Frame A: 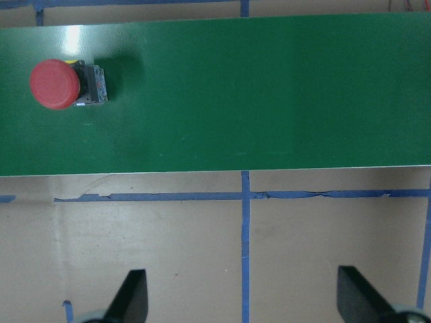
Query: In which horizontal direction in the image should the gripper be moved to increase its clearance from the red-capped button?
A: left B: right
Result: B
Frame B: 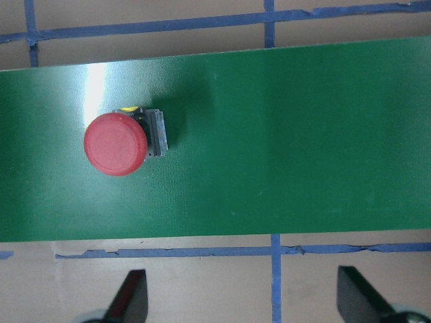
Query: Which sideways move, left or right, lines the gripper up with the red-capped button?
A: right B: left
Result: B
